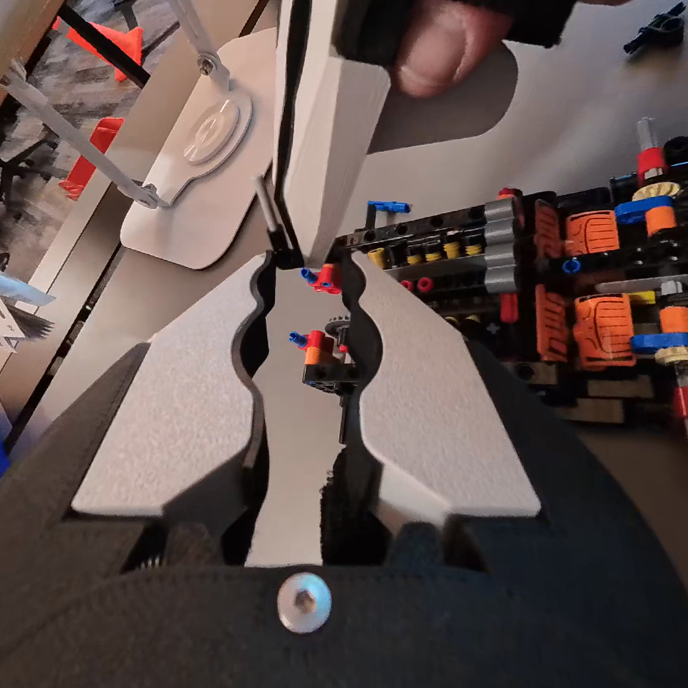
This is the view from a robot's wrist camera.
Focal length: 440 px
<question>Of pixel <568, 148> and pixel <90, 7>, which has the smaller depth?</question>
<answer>Pixel <568, 148>.</answer>
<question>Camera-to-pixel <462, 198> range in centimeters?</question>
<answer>21.0 centimetres.</answer>
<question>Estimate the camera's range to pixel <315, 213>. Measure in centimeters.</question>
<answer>12.1 centimetres.</answer>
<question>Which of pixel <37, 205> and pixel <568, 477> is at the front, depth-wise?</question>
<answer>Pixel <568, 477>.</answer>
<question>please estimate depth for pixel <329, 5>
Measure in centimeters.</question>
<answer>8.6 centimetres.</answer>
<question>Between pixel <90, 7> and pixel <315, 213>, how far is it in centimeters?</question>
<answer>529.0 centimetres.</answer>
